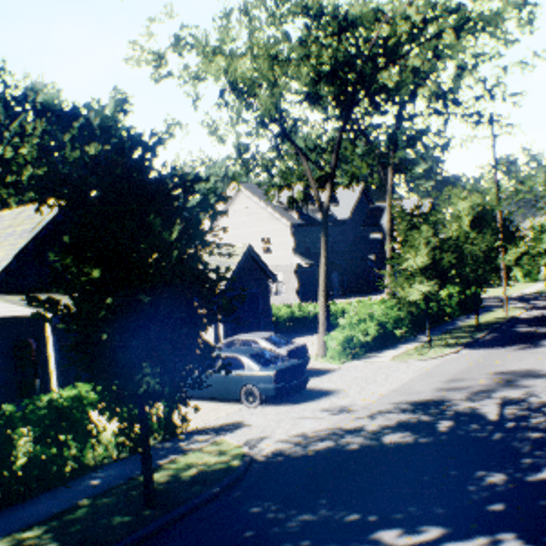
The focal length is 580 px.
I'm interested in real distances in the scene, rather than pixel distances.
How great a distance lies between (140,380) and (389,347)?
1857cm

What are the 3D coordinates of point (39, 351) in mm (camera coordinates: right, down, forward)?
(-9325, 3131, 22751)

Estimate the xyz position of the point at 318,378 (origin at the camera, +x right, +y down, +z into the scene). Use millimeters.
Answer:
(1606, 3824, 20859)

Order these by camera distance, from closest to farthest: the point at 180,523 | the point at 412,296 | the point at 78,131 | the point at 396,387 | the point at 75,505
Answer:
the point at 180,523 < the point at 75,505 < the point at 396,387 < the point at 412,296 < the point at 78,131

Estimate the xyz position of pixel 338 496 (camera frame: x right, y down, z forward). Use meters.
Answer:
(1.12, 3.89, 9.99)

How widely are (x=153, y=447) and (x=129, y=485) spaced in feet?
8.13

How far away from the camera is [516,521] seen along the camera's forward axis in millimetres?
8504

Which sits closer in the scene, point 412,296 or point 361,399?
point 361,399

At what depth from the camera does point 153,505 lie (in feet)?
32.2

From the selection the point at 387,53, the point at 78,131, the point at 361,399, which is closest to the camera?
the point at 361,399

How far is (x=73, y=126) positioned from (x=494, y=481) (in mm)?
77794

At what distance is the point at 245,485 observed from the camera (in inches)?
428

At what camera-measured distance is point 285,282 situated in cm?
5029

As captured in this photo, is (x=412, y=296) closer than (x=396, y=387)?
No

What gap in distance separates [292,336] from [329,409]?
18.7 meters

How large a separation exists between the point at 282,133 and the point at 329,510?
64.3ft

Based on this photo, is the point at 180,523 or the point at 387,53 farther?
the point at 387,53

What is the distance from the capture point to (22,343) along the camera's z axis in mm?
21465

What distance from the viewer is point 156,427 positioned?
44.5 feet

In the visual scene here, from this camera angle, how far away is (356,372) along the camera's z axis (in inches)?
828

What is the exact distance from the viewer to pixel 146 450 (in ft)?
32.2

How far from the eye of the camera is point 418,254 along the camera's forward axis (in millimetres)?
23575

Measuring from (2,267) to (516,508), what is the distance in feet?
61.9
